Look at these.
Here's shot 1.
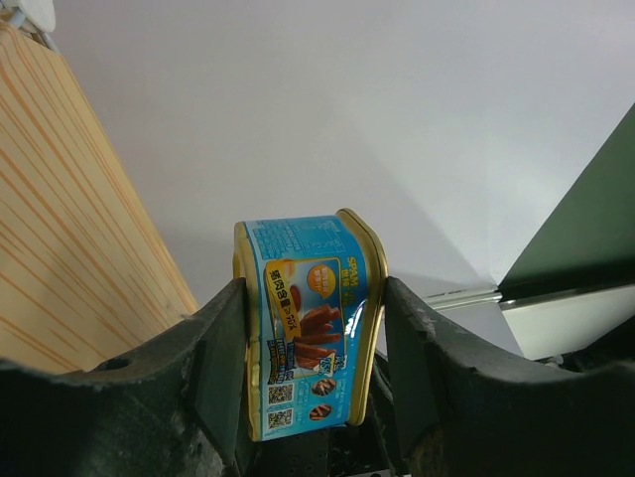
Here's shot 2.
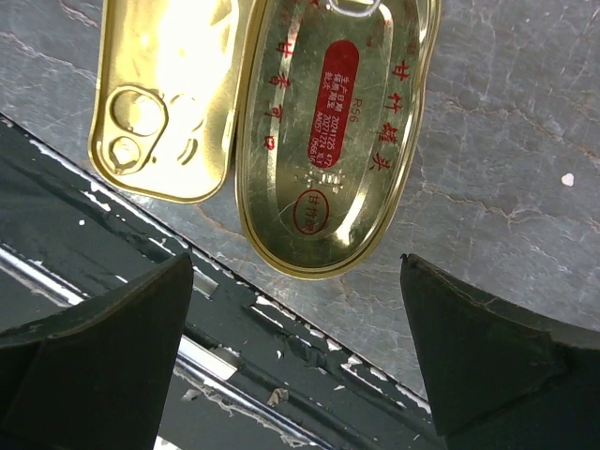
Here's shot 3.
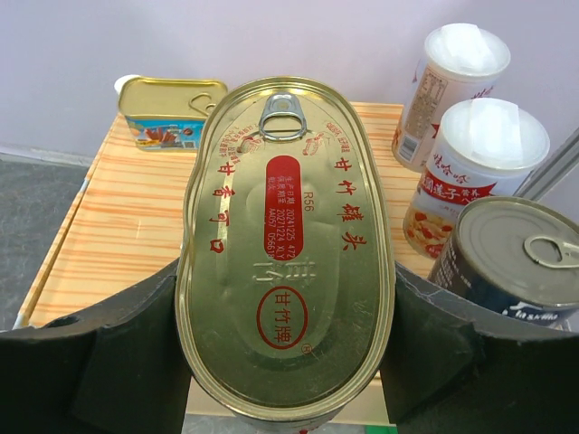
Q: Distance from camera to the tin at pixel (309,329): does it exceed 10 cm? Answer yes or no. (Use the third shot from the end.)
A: Yes
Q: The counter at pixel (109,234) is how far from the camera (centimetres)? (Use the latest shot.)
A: That's 30.3 cm.
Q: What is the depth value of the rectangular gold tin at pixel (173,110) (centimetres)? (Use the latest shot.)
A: The camera is 32.7 cm from the rectangular gold tin at pixel (173,110).
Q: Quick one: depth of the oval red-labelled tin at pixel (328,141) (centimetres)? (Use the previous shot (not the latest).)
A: I'd estimate 15.2 cm.
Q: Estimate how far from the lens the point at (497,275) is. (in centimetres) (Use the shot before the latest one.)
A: Looks like 20.8 cm.
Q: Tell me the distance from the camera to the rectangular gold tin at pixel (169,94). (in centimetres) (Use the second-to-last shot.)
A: Close to 13.9 cm.
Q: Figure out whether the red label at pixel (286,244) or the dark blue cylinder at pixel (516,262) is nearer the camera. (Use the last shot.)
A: The red label is nearer.
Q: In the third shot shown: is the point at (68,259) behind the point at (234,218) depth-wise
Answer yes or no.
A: Yes
